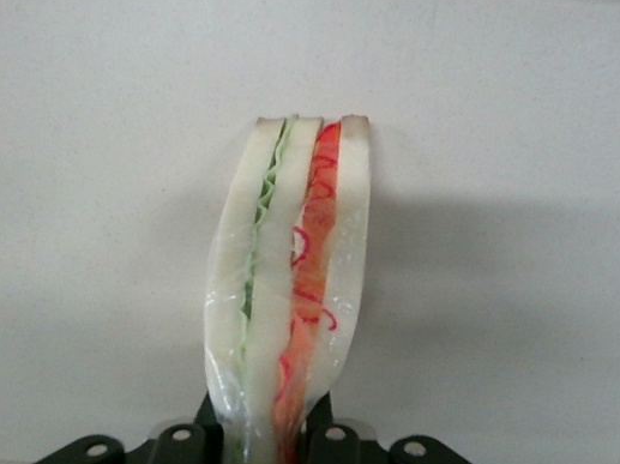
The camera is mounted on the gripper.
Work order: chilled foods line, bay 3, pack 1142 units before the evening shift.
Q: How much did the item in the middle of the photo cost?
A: I can't tell its price, because no price is visible in the photo.
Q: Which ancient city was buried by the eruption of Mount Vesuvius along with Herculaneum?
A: Pompeii
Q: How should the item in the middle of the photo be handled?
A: Gently, without squashing it.
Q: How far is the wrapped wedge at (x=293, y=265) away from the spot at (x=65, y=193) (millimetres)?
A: approximately 120 mm
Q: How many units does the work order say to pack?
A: 1142 units
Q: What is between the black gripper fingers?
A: A sandwich in clear wrapping is between the gripper fingers.
